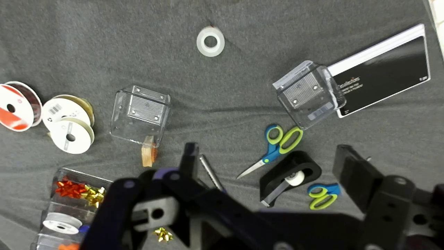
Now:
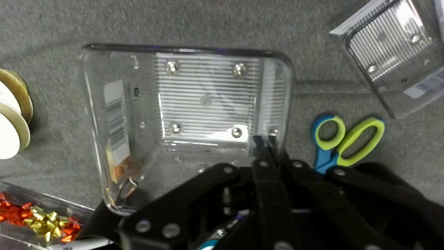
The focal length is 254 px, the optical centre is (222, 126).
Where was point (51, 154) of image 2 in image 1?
[102, 149]
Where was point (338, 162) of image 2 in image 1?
[279, 151]
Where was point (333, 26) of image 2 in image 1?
[274, 80]
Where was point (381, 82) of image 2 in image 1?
[300, 108]
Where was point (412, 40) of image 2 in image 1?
[313, 88]
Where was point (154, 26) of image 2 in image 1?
[177, 76]
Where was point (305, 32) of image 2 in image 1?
[260, 82]
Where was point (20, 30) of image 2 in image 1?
[95, 76]
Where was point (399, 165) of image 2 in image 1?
[313, 152]
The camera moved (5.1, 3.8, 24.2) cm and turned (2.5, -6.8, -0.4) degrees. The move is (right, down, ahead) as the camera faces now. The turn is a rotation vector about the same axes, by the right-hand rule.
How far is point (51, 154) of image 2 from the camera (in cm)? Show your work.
Same point in image 1: (102, 149)
Lens distortion: small
Without the rotation = (102, 149) rotated by (-2.5, 6.8, 0.4) degrees = (136, 158)
Disparity in x = 136 - 51 = 85 px
Pixels from centre = 136 - 222 = -86 px
Depth = (focal length * move right - pixels from centre * move ahead) / disparity = (254 * 5.1 - (-86) * 24.2) / 85 = (1295.4 - (-2081.2)) / 85 = 3376.6 / 85 = 39.7 cm
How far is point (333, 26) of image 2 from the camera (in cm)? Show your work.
Same point in image 1: (274, 80)
Lens distortion: small
Without the rotation = (274, 80) rotated by (-2.5, 6.8, 0.4) degrees = (306, 91)
Disparity in y = 91 - 26 = 65 px
Pixels from centre = 91 - 126 = -35 px
Depth = (focal length * move down - pixels from centre * move ahead) / disparity = (254 * 3.8 - (-35) * 24.2) / 65 = (965.2 - (-847)) / 65 = 1812.2 / 65 = 27.9 cm
